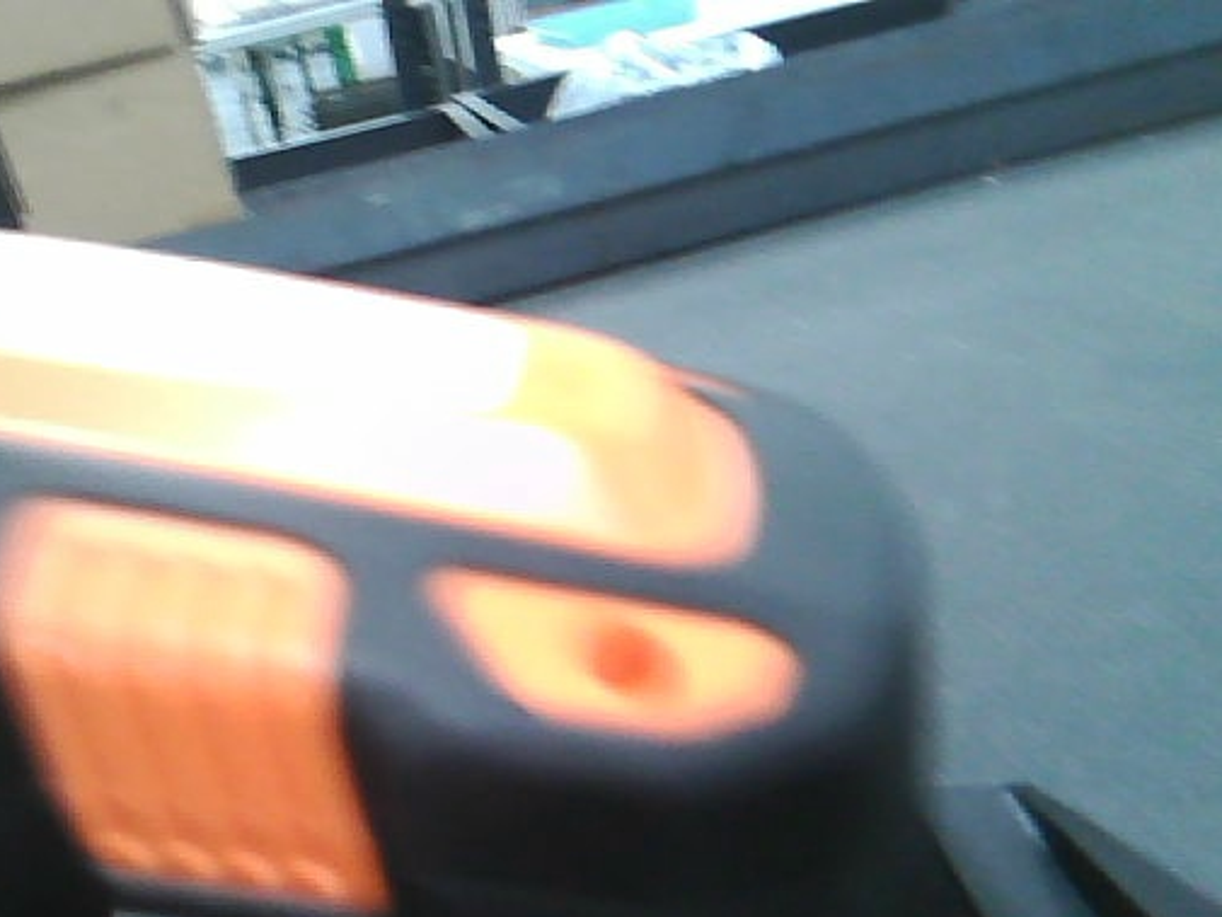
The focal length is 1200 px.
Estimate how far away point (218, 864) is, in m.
0.076
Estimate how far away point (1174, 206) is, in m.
0.577
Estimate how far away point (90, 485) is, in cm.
7.2
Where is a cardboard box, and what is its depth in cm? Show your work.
Position in the image: (110, 151)
Endpoints: (11, 178), (216, 132)
Span in the image = √((216 - 11)² + (178 - 132)²) = 210 px
True span ≈ 11.0 cm
Depth = focal length · true span / span in the image = 1200 · 11.0 / 210 = 62.9 cm
